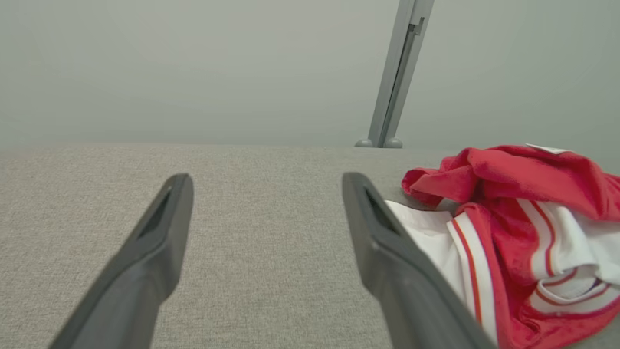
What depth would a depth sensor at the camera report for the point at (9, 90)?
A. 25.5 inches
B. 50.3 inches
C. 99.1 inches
A. 25.5 inches
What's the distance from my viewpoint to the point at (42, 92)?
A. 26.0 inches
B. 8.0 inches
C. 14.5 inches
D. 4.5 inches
A. 26.0 inches
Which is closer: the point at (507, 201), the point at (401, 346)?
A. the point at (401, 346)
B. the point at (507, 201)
A. the point at (401, 346)
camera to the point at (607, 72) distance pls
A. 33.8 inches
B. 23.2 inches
A. 33.8 inches
